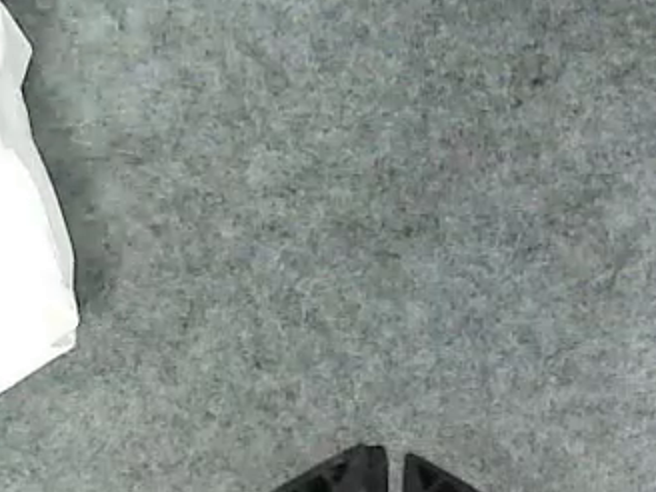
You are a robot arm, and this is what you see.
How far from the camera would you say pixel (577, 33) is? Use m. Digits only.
0.256
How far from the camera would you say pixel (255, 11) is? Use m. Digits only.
0.262
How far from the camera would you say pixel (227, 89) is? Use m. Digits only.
0.263
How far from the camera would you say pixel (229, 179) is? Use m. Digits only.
0.263
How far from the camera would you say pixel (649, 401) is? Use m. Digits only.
0.255
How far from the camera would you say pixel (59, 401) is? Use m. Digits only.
0.266
